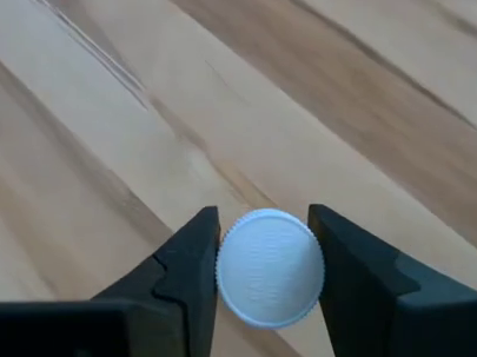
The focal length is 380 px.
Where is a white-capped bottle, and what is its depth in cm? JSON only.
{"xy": [270, 268], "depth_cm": 8.8}
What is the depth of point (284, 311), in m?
0.086
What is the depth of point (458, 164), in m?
0.176
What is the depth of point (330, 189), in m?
0.182
